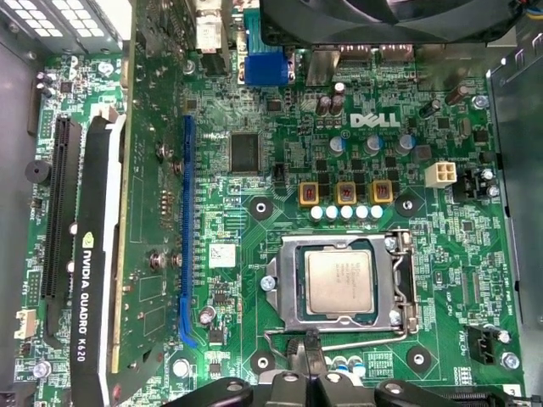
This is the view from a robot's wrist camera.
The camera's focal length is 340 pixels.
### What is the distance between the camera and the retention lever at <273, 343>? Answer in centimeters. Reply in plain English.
Somewhere near 16.2 cm.

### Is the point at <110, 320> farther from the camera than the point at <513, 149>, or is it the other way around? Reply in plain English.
It would be the point at <513, 149>.

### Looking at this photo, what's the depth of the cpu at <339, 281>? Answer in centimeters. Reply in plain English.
Maybe 16.1 cm.

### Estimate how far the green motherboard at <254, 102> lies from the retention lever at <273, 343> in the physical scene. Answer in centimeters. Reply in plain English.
Around 12.4 cm, point to point.

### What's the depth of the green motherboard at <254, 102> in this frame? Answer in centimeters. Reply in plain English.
Maybe 18.0 cm.

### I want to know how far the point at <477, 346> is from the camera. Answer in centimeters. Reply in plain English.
Somewhere near 15.7 cm.

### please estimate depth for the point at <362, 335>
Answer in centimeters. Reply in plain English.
Around 16.2 cm.

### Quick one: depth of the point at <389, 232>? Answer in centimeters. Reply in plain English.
Around 16.8 cm.

